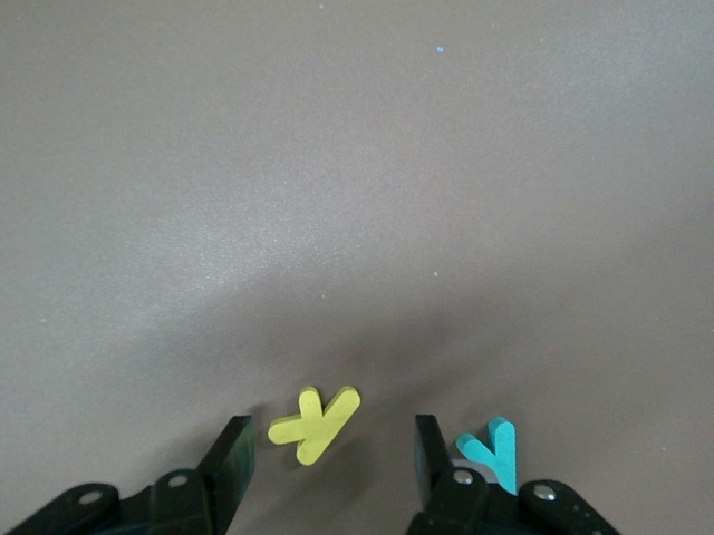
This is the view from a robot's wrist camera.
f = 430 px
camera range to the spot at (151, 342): 165 millimeters
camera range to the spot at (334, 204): 176 millimeters
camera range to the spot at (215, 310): 169 millimeters
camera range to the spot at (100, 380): 163 millimeters
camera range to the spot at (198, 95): 170 millimeters
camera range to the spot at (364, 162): 178 millimeters
